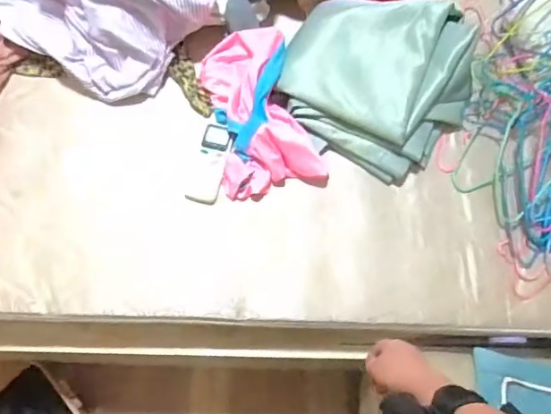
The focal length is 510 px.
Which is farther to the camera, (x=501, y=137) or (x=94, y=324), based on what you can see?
(x=501, y=137)

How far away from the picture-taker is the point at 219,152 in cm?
93.9

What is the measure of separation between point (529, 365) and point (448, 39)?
24.00 inches

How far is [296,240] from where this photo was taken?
90.2 centimetres

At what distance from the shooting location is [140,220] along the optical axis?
0.916 metres

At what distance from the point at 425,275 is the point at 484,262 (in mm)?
118

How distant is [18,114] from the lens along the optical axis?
96.5 centimetres

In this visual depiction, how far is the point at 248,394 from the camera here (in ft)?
4.128

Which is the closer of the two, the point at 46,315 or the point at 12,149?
the point at 46,315

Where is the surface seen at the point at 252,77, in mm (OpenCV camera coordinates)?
(-42, -237, 927)

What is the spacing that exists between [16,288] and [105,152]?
0.292 metres

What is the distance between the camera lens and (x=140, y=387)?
4.019ft

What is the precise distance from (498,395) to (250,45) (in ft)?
2.566

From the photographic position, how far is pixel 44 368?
1142 mm

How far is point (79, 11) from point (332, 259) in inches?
25.24

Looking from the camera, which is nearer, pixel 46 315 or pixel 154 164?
pixel 46 315

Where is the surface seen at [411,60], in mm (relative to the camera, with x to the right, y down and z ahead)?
(255, -276, 962)

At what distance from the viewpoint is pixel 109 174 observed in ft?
3.114

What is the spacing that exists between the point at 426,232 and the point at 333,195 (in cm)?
18.2

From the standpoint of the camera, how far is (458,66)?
0.946 m

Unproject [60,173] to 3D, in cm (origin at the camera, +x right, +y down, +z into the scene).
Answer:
(-40.5, -6.4, 94.5)
